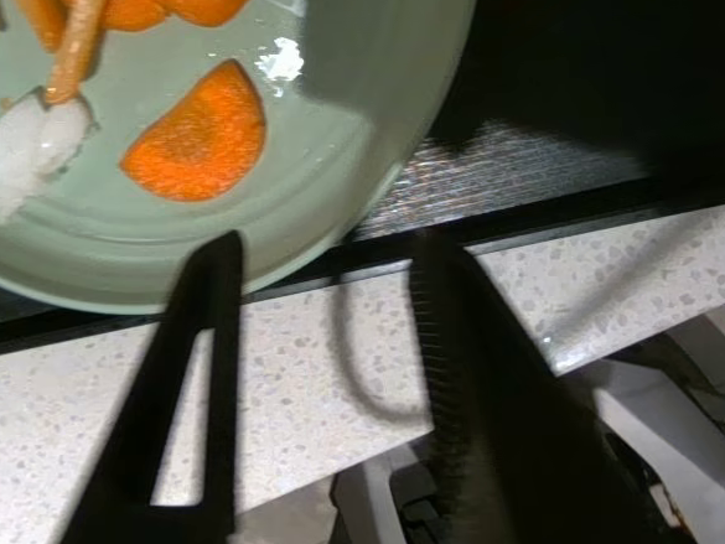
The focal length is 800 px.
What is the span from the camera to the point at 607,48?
216mm

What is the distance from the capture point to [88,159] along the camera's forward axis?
0.242 meters

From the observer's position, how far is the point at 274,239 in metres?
0.229

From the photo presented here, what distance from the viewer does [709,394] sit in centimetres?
97.3

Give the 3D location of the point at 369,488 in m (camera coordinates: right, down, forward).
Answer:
(0.008, 0.305, 1.121)

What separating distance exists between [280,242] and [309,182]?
0.019 m

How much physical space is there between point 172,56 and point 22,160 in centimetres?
5.9

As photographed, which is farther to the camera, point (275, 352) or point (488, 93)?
point (275, 352)

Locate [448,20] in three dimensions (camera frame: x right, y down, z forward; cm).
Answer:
(2.0, -6.0, 19.5)

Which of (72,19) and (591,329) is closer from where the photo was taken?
(72,19)

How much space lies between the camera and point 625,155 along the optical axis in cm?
22.6

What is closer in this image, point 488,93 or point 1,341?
point 488,93

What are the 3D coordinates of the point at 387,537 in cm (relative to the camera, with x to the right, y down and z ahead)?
(3.1, 36.3, 109.3)

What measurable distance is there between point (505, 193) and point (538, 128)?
2.0 centimetres

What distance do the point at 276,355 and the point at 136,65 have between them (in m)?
0.104

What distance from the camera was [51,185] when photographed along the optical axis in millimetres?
244

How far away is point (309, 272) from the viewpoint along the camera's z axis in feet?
0.816

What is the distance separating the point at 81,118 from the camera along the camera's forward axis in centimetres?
23.2

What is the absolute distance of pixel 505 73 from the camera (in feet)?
0.728

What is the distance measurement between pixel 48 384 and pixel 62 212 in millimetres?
80

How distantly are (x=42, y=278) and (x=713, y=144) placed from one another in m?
0.192
